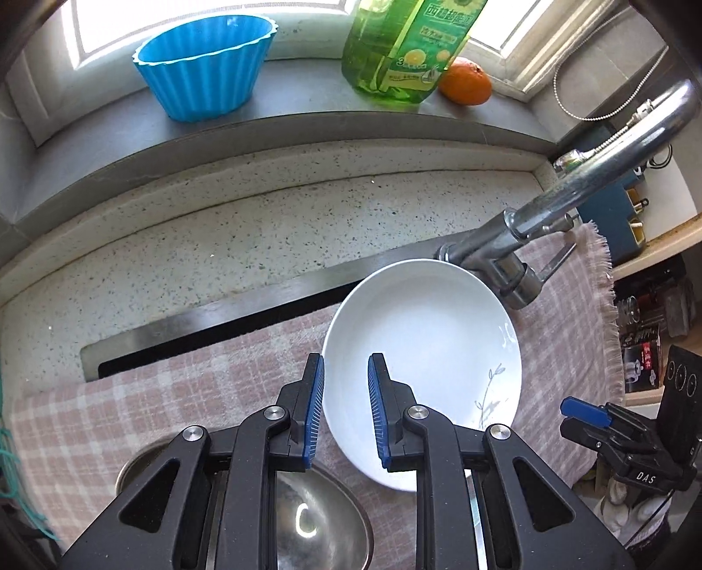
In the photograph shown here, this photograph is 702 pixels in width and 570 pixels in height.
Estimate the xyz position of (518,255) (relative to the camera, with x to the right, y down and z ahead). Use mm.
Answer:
(212, -44, 281)

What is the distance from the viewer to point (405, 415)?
0.08 m

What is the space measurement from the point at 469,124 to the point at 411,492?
39.1 centimetres

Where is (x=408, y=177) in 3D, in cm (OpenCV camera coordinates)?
(7.7, -14.1, 30.5)

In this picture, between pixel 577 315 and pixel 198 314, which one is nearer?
pixel 198 314

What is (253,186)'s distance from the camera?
231 millimetres

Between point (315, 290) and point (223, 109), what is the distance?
0.573 feet

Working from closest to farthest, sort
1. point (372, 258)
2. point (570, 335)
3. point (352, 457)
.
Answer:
point (352, 457) < point (372, 258) < point (570, 335)

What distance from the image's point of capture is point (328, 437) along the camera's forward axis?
0.17 m

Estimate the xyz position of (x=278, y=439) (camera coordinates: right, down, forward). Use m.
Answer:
(-0.020, 0.045, 0.071)

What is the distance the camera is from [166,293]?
0.20 metres

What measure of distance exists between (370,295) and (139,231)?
23.2 centimetres

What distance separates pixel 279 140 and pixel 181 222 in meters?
0.12

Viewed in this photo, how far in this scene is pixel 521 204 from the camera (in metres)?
0.36

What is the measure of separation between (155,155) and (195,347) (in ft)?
0.52

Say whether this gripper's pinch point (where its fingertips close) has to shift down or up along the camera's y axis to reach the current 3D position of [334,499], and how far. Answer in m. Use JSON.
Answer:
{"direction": "down", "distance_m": 0.074}

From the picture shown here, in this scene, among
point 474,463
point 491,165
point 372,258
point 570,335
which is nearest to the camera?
point 474,463

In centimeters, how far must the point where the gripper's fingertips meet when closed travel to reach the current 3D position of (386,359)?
8.2

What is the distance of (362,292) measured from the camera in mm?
185

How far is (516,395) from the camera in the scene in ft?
0.63

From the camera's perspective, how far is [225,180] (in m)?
0.20

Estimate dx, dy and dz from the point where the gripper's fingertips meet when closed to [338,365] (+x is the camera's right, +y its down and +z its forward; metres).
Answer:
(-0.005, 0.015, 0.047)

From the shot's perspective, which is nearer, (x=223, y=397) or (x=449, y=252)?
(x=223, y=397)

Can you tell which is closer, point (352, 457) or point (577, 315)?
point (352, 457)

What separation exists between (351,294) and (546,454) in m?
0.33

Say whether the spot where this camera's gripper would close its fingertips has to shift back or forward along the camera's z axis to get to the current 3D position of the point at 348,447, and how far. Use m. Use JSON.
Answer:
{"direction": "forward", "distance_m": 0.026}

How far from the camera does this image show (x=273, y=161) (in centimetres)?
21.0
